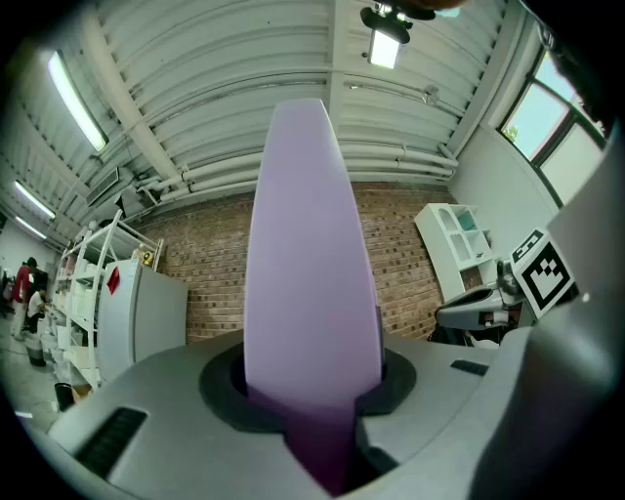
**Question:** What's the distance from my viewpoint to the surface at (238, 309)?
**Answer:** 1.1 m.

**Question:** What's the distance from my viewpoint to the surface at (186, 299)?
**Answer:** 1.0 m.

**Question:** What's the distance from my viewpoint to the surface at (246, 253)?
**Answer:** 1.3 m.

